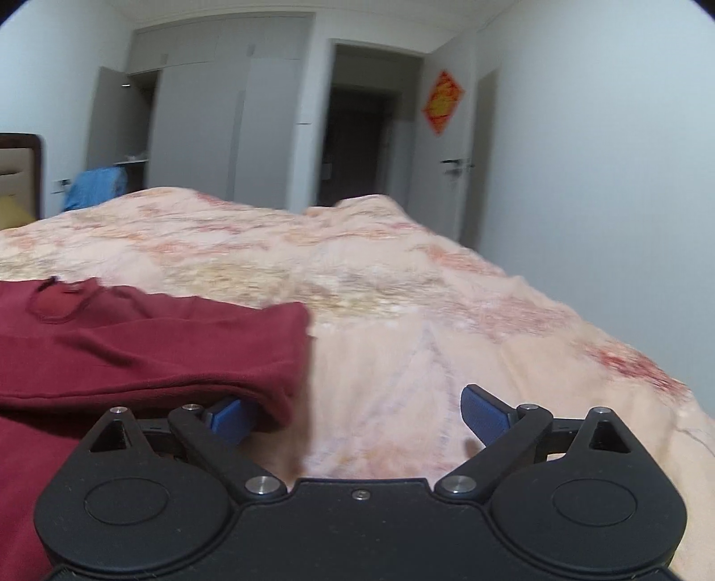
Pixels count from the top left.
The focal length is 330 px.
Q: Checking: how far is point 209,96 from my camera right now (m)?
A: The depth is 2.184 metres.
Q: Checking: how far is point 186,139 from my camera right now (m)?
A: The depth is 2.273 metres.
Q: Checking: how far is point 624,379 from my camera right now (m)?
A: The depth is 0.205 metres.
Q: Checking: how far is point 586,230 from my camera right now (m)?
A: The depth is 1.308 metres.
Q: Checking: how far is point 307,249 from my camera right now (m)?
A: The depth is 0.550 metres.
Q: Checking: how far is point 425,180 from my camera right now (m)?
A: The depth is 2.423 metres.
